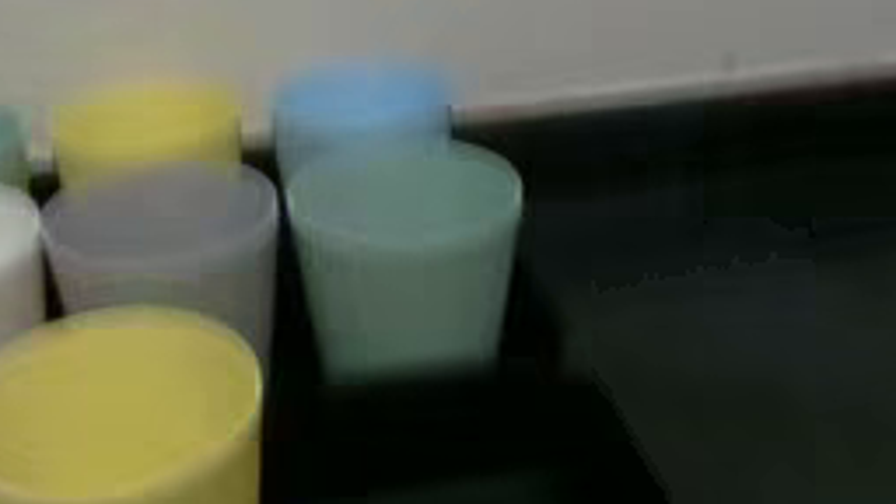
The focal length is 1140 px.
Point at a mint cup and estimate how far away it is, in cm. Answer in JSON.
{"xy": [404, 211], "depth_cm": 39.7}
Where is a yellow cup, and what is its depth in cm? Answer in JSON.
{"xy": [106, 407], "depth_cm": 30.8}
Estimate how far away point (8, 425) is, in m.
0.293
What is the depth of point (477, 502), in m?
0.352
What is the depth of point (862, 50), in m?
0.562
